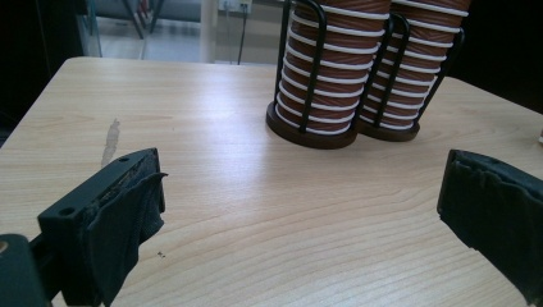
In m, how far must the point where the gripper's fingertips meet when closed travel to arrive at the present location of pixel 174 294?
0.10

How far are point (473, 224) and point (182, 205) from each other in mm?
167

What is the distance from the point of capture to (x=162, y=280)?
0.482ft

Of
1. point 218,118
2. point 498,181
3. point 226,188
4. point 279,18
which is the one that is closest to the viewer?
point 498,181

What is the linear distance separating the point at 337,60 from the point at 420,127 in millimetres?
208

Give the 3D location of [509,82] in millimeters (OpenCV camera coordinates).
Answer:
(988, -296, 1147)

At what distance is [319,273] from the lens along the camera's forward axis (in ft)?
0.54

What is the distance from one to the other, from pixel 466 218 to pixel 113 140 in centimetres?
25.8

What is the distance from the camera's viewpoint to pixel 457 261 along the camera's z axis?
0.19 m

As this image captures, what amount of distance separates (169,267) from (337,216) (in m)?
0.12

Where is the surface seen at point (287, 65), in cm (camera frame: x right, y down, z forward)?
(1.6, -8.7, 27.6)

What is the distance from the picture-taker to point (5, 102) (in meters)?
1.10

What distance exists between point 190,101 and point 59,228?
29.7 cm

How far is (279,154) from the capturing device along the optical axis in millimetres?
269

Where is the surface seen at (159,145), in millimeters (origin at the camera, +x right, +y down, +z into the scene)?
(-101, -8, 250)

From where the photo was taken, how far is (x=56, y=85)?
0.32 metres

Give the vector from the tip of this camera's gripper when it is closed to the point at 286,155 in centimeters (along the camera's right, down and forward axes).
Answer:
(0.4, 0.0, 15.8)

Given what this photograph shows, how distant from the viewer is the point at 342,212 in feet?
0.70

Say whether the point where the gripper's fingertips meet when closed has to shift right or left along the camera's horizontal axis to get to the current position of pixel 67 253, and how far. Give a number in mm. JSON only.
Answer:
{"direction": "left", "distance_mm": 52}

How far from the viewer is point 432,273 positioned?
0.18 m

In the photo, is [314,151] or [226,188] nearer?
[226,188]

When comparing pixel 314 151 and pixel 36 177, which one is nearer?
pixel 36 177

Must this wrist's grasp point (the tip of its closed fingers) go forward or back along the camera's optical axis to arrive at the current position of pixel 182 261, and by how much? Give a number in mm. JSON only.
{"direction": "forward", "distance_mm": 47}

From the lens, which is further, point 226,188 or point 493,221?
point 226,188

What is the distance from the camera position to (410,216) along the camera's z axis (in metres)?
0.22

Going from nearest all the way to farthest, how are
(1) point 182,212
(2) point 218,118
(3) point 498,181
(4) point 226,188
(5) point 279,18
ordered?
(3) point 498,181
(1) point 182,212
(4) point 226,188
(2) point 218,118
(5) point 279,18
